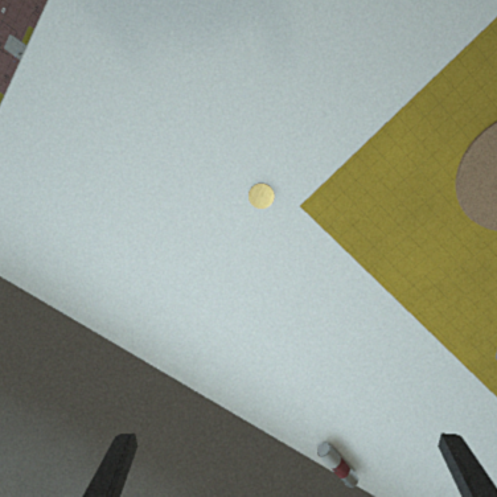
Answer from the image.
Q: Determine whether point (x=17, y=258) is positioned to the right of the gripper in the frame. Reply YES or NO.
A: NO
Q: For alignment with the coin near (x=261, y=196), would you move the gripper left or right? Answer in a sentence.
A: The coin near (x=261, y=196) is positioned to the gripper's left.
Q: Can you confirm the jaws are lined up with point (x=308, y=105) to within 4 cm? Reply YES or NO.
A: NO
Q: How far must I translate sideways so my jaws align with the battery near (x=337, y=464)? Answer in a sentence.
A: The side-to-side move that centers the gripper on the battery near (x=337, y=464) is 8.0 cm to the right.
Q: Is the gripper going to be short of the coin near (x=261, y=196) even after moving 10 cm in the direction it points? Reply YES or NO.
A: YES
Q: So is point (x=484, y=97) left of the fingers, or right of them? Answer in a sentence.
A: To bring the tool in line with point (x=484, y=97), nudge it right.
